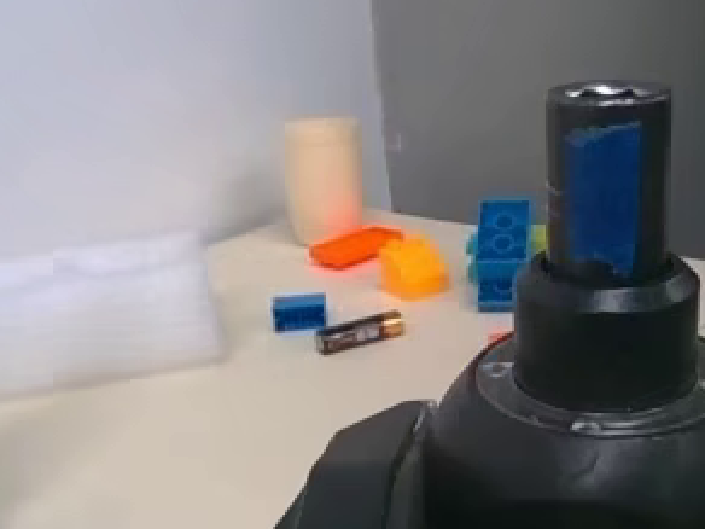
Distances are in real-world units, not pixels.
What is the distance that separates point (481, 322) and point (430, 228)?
211 mm

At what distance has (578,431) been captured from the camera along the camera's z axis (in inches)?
2.97

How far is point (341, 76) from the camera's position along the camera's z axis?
2.870 feet

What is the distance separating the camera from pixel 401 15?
0.888 meters

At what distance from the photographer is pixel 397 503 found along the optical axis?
0.250 ft

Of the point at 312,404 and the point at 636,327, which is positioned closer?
the point at 636,327

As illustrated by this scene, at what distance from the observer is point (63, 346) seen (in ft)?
1.779

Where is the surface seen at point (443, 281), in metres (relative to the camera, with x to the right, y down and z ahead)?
(0.058, 0.011, 0.608)

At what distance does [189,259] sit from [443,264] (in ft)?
0.504

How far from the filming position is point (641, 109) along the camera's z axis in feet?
0.223

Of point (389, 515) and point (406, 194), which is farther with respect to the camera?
point (406, 194)

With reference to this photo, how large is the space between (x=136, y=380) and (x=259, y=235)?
279 mm

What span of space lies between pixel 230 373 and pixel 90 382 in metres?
0.074

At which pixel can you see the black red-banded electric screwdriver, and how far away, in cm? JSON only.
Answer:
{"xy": [607, 486], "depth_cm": 7.2}

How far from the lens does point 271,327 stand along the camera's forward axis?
585mm

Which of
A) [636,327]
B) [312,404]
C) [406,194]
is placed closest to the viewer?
[636,327]

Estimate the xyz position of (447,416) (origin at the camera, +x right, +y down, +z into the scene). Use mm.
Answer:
(9, 14, 86)

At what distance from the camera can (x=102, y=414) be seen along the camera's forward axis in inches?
19.53
